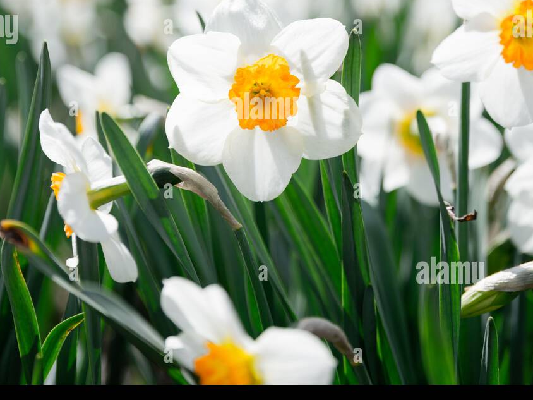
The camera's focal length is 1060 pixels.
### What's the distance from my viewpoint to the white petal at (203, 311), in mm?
385 millimetres

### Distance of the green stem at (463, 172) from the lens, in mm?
495 millimetres

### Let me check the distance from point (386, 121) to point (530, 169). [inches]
3.1 inches

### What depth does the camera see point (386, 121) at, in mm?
560 millimetres

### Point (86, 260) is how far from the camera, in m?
0.472 metres

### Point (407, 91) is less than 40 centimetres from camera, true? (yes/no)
no

